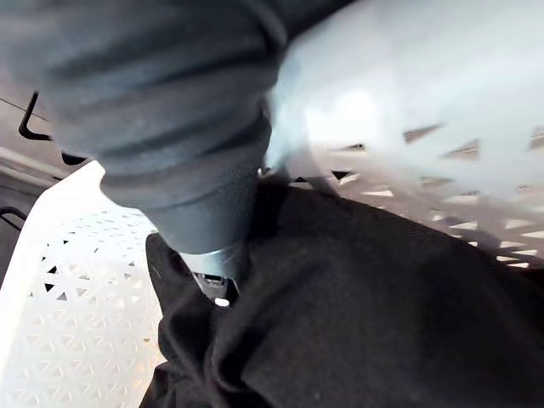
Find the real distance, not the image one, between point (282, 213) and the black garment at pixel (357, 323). 3.7 cm
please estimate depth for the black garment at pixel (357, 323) 6.7 cm
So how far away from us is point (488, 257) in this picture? 8.4 cm
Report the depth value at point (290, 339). 7.1 cm
